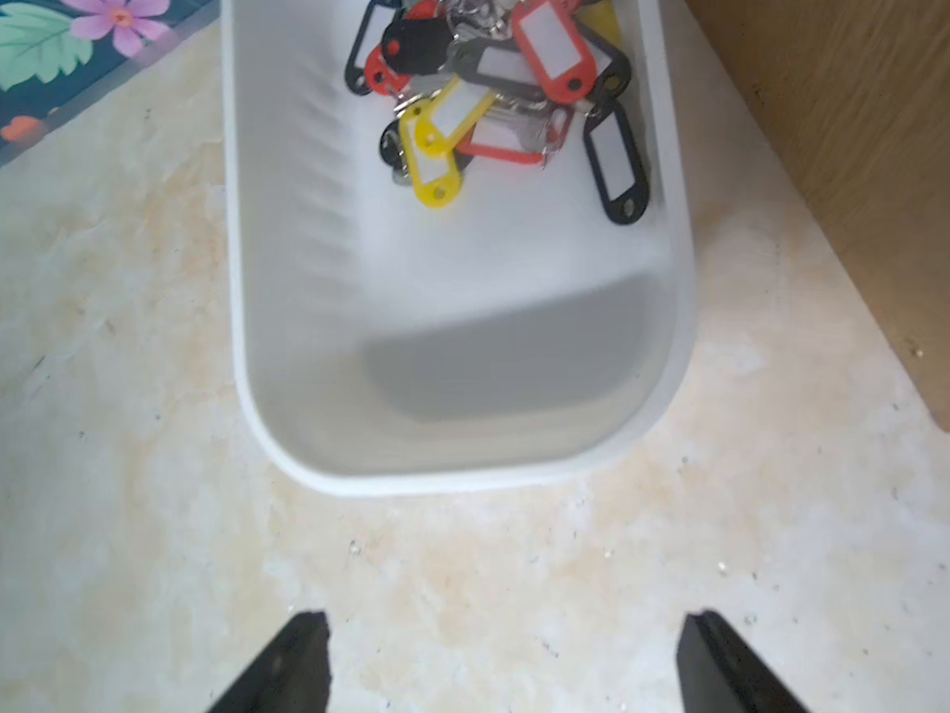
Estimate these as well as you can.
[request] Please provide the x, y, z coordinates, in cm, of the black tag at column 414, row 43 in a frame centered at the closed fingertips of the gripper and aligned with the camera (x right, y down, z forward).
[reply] (-3.1, -17.5, 14.7)
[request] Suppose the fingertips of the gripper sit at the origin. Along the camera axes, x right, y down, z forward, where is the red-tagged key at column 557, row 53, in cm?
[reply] (2.9, -15.5, 11.5)
